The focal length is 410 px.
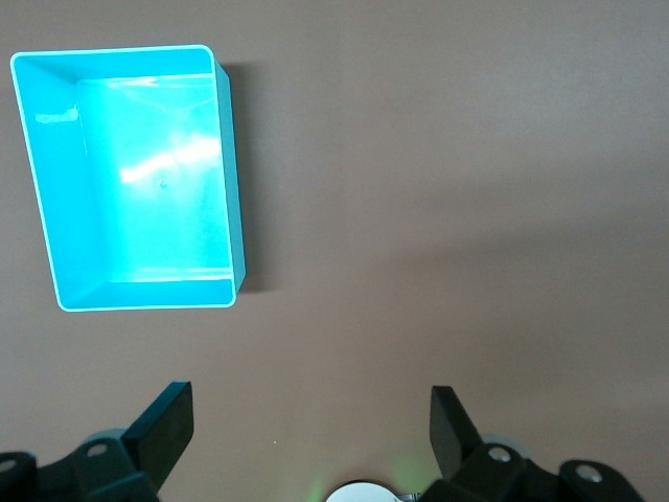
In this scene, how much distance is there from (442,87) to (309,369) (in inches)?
18.68

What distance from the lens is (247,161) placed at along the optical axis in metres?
0.592

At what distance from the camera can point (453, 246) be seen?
2.020 feet

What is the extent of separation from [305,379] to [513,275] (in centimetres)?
37.0

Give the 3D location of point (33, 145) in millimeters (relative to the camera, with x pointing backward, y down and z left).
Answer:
(-502, -137, 380)

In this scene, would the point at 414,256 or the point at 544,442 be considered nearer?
the point at 414,256

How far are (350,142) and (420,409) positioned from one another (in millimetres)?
447

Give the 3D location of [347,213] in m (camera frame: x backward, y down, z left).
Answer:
(-0.607, -0.062, -0.015)

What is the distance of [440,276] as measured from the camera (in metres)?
0.626

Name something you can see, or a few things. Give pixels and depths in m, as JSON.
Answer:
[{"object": "bin", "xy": [64, 299], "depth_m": 0.541}]

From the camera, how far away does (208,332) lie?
0.650 metres

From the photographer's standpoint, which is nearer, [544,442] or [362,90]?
[362,90]

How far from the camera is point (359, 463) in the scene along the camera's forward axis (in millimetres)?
700

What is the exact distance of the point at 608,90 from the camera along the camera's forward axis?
0.565 metres

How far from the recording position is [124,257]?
2.055 ft

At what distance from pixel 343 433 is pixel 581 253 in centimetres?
48.1

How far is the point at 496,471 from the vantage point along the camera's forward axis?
0.325 feet
